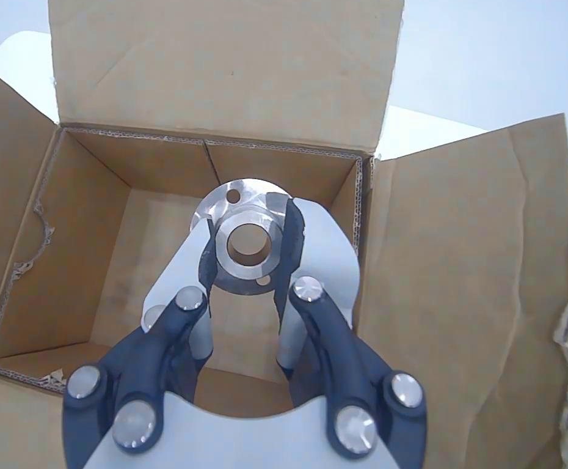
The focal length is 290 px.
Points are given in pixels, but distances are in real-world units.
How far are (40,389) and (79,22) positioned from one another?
30.0cm

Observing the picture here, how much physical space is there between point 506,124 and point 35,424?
1.59 metres

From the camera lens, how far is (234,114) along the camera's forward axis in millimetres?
222

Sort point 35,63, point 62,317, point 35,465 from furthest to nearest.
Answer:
point 35,63, point 62,317, point 35,465

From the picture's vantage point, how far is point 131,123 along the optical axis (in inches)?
9.14

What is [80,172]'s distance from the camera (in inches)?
11.45

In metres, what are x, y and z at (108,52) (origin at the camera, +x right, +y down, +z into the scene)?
(-0.144, -0.149, 0.216)

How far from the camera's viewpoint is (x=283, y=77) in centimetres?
21.3

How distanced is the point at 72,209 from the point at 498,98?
1549 millimetres

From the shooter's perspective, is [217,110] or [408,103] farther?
[408,103]

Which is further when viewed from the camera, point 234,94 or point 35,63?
point 35,63

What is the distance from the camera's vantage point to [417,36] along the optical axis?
1275 millimetres

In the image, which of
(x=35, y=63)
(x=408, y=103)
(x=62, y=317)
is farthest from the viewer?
(x=408, y=103)

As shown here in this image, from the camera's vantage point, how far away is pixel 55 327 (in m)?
0.29

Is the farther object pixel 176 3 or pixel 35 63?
pixel 35 63

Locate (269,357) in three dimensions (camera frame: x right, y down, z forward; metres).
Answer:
(-0.020, 0.152, 0.362)

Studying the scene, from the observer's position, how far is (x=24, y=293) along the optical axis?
0.24 m

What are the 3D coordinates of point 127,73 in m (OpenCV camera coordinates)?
(-0.128, -0.132, 0.220)

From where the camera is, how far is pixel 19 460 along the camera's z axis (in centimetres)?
18.6

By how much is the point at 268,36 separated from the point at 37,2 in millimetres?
1924

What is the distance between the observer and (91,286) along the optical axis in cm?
34.6

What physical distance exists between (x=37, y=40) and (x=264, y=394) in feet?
2.34

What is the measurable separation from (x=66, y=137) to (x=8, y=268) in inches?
5.21
